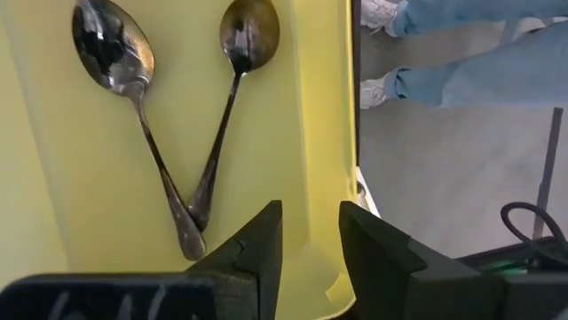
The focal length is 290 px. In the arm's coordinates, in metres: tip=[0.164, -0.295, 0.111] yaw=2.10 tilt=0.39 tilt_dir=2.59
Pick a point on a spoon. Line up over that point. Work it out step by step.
Spoon: at (111, 43)
Going straight down, the gripper lands at: (248, 164)
Offset right in the picture ≈ -0.082 m
Offset up in the picture ≈ 0.078 m
Picture right, in the arm's axes = (cos(yaw), sin(yaw)) = (cos(2.10), sin(2.10)) = (-0.505, 0.863)
Picture up, in the arm's axes = (-sin(yaw), cos(yaw)) = (-0.863, -0.505)
Move = offset right × picture right + offset up × picture up = -0.082 × (-0.505, 0.863) + 0.078 × (-0.863, -0.505) = (-0.026, -0.110) m
Target = tip + move = (0.164, -0.295) + (-0.026, -0.110) = (0.138, -0.405) m
Length of the move = √((-0.026)² + (-0.110)²) = 0.113 m
Lined up to begin with (within 0.02 m)? 0.113 ≥ 0.02, so no
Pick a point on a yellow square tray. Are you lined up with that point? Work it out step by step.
Yellow square tray: at (85, 219)
Going straight down, the gripper lands at: (248, 164)
Offset right in the picture ≈ -0.110 m
Offset up in the picture ≈ -0.030 m
Picture right, in the arm's axes = (cos(yaw), sin(yaw)) = (cos(2.10), sin(2.10)) = (-0.505, 0.863)
Picture up, in the arm's axes = (-sin(yaw), cos(yaw)) = (-0.863, -0.505)
Move = offset right × picture right + offset up × picture up = -0.110 × (-0.505, 0.863) + (-0.030) × (-0.863, -0.505) = (0.081, -0.080) m
Target = tip + move = (0.164, -0.295) + (0.081, -0.080) = (0.245, -0.375) m
Length of the move = √(0.081² + (-0.080)²) = 0.114 m
Lined up (within 0.02 m)? 0.114 ≥ 0.02, so no
